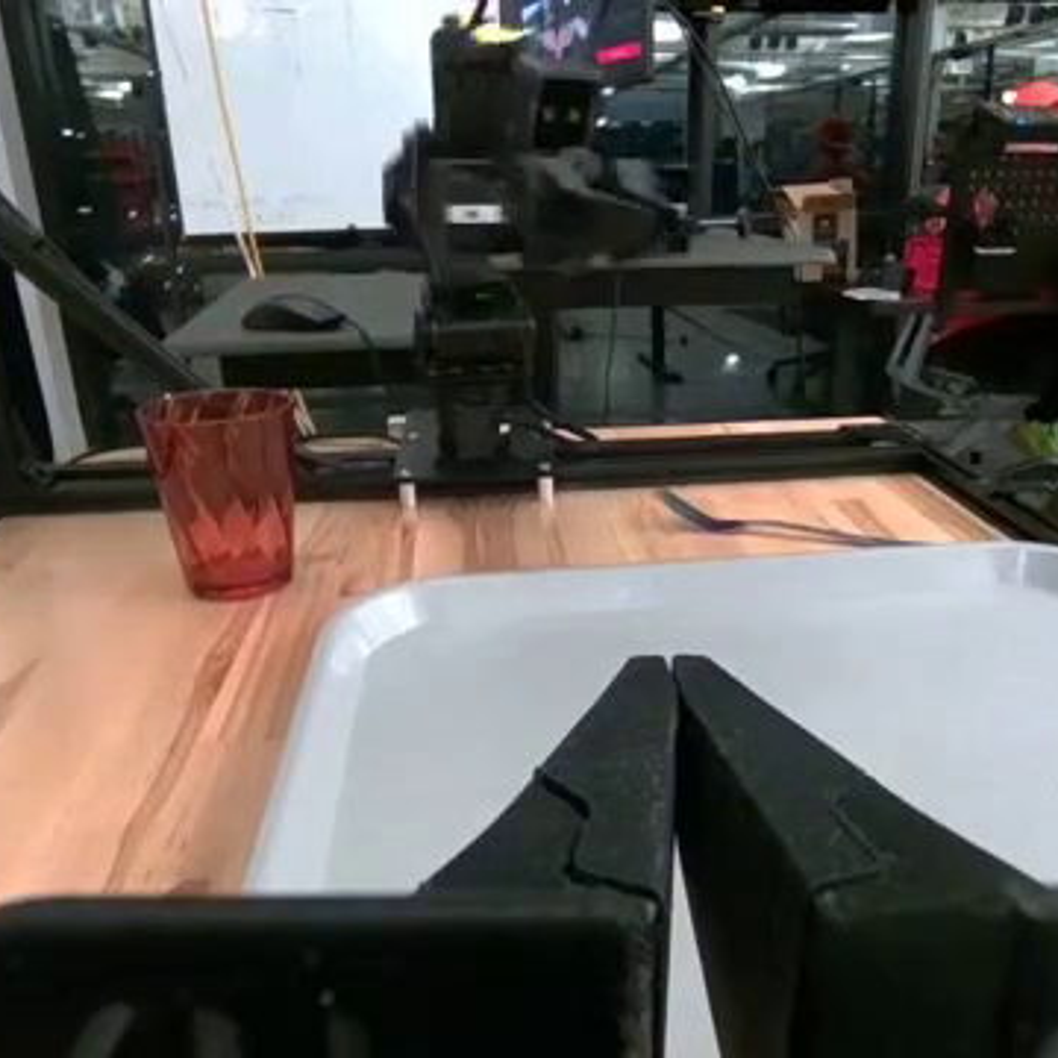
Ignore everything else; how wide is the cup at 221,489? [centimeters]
7.3 centimeters
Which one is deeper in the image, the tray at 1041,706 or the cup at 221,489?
The cup
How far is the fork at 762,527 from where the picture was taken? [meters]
0.659 meters
